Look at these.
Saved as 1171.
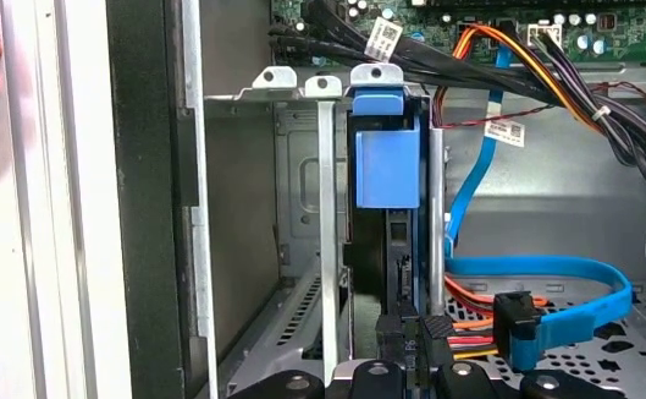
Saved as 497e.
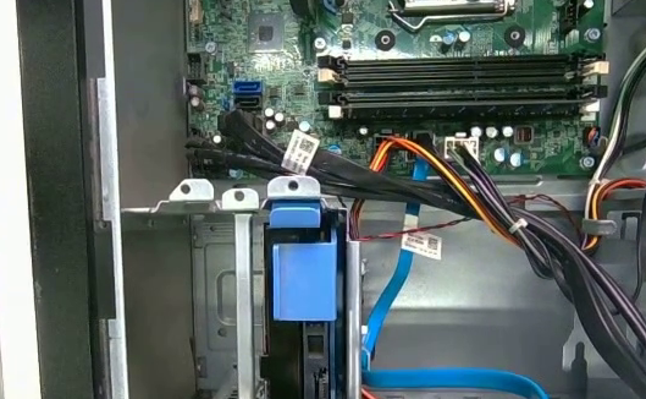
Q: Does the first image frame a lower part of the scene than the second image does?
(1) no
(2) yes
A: (2) yes
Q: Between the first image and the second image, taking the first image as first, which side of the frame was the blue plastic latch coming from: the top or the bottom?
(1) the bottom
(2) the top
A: (2) the top
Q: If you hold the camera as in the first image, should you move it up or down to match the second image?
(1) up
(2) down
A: (1) up
